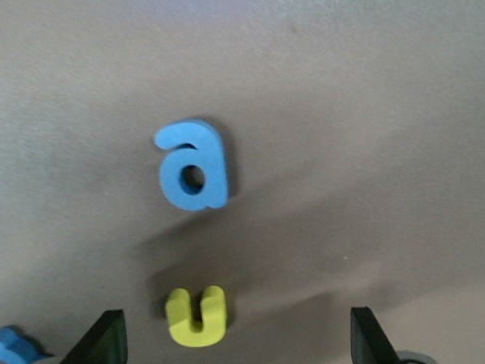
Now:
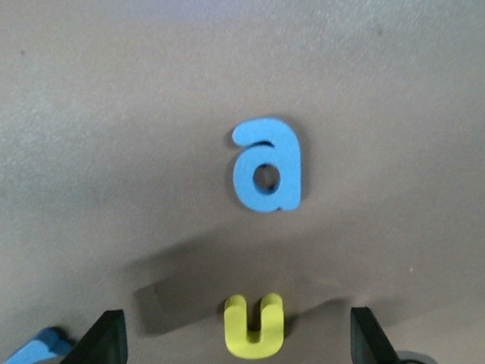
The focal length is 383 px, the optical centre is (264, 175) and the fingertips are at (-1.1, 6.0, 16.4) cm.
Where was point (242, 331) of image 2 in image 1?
[186, 322]
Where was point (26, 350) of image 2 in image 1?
out of view
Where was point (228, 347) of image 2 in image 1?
[173, 337]
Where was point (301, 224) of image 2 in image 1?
[232, 220]
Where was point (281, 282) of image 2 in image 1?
[220, 275]
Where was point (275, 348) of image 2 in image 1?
[218, 336]
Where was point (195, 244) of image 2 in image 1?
[134, 242]
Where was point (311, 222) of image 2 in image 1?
[242, 217]
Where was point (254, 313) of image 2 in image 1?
[197, 305]
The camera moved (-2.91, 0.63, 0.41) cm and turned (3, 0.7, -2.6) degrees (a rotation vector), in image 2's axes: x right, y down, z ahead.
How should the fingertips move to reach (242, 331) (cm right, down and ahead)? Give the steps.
Match in image 1: (186, 322)
Lens distortion: small
Corrected for the turn = (186, 322) rotated by (-3, -0.7, 2.6) degrees = (172, 342)
Shift in x = 172 - 242 = -70 px
Pixels from centre = 172 - 264 = -92 px
Depth = (focal length * move right - pixels from centre * move ahead) / shift = (383 * (-2.91) - (-92) * 0.41) / (-70) = (-1114.53 - (-37.72)) / (-70) = -1076.81 / (-70) = 15.4 cm
Right of the camera = (x - centre x) * depth / focal length = (242 - 264) * 15.4 / 383 = -0.9 cm
Down from the camera = (y - centre y) * depth / focal length = (331 - 175) * 15.4 / 383 = 6.3 cm
Offset = (right, down, depth) - fingertips = (-0.9, 6.3, 15.4) - (-1.1, 6.0, 16.4) = (0.2, 0.3, -1.0) cm
Would closing now pinch that exact spot? yes
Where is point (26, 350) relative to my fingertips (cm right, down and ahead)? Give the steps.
Match in image 1: out of view, so can't triangulate
Depth by eye ≈ 14.9 cm
Right of the camera ≈ -9.4 cm
Down from the camera ≈ 6.9 cm
Offset = (right, down, depth) - fingertips = (-9.4, 6.9, 14.9) - (-1.1, 6.0, 16.4) = (-8.3, 0.9, -1.5) cm
Would closing now pinch that exact spot? no
